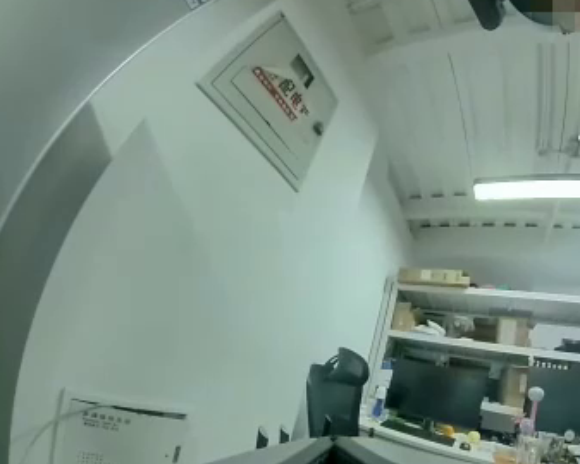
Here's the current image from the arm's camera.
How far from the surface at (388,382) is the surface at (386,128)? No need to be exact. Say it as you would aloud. Two hundred two centimetres.
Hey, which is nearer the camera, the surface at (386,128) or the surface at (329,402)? The surface at (329,402).
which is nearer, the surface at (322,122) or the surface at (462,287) The surface at (322,122).
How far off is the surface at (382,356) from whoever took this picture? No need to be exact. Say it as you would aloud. One hundred seventy-seven centimetres.
